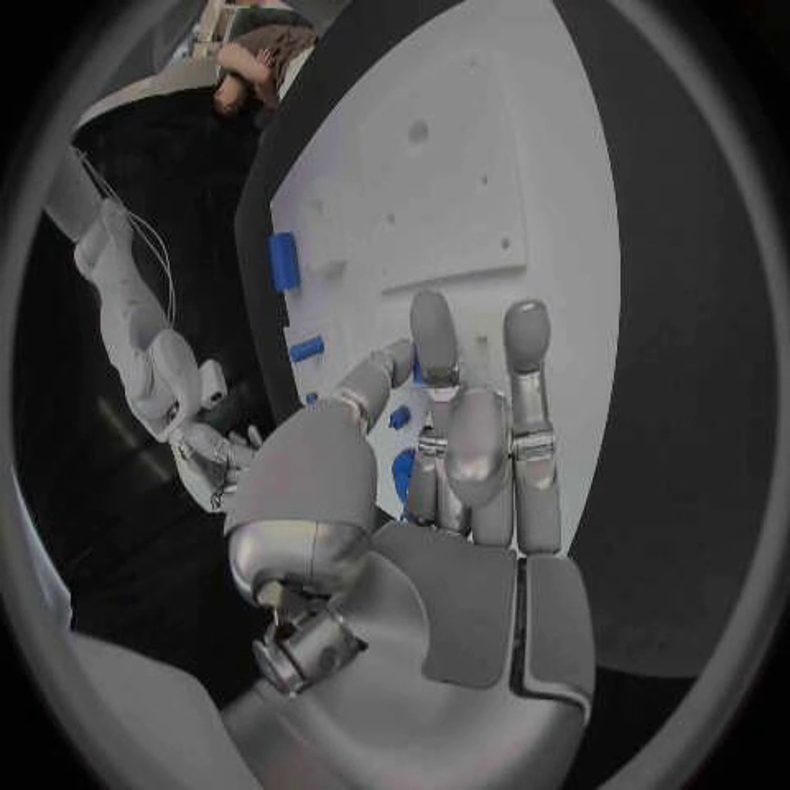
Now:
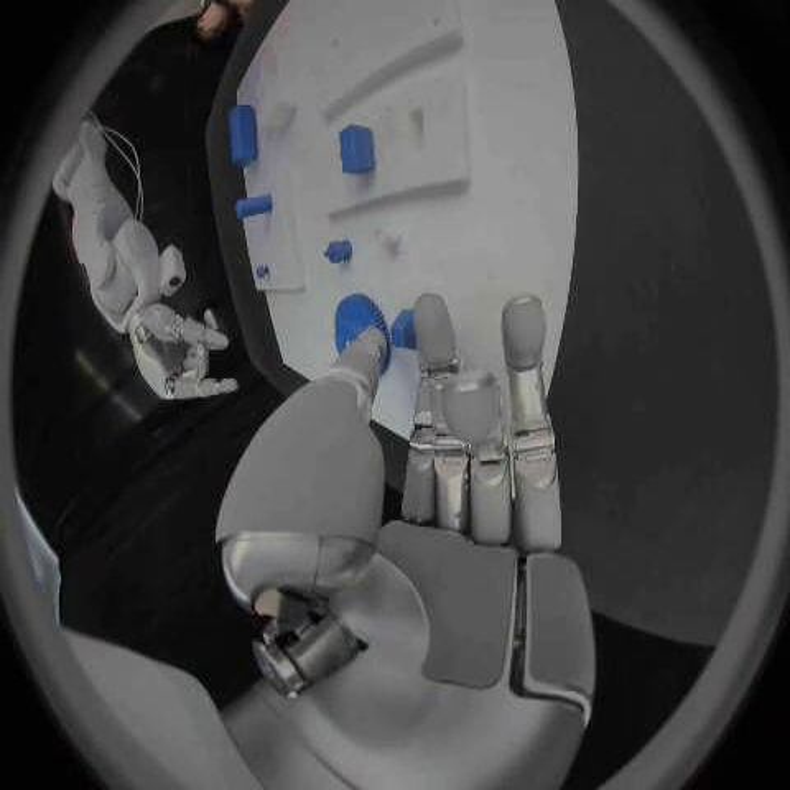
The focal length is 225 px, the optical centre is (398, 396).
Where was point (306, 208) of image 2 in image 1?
[359, 361]
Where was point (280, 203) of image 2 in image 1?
[331, 343]
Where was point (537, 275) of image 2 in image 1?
[578, 473]
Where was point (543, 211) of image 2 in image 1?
[589, 430]
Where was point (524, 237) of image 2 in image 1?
[571, 447]
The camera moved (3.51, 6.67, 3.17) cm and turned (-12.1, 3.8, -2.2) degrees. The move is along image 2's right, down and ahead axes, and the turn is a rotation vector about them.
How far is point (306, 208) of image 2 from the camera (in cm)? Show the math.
Same point in image 1: (359, 361)
Lens distortion: too large to triangulate
Depth by eye ~ 17.1 cm
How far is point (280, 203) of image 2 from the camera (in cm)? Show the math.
Same point in image 1: (331, 343)
Lens distortion: too large to triangulate
Depth by eye ~ 17.9 cm
